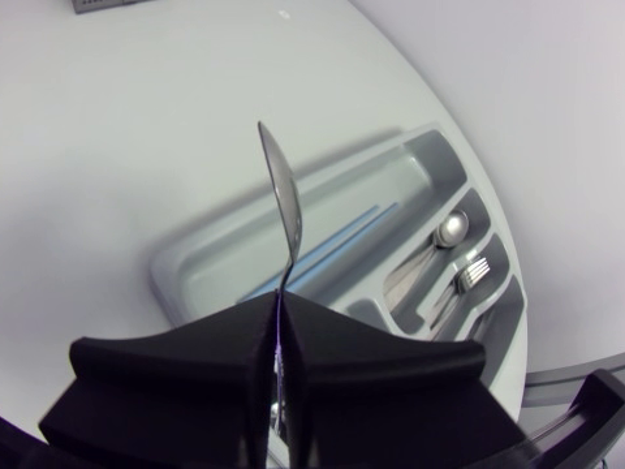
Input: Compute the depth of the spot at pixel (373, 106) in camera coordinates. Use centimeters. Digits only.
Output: 38
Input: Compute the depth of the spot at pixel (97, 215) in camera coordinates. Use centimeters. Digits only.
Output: 17
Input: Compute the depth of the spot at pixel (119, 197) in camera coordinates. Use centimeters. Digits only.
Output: 18
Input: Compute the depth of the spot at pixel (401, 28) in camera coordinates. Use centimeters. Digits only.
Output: 50
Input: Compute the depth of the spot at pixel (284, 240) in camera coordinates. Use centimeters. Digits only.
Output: 24
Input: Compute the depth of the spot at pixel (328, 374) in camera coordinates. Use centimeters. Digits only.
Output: 4
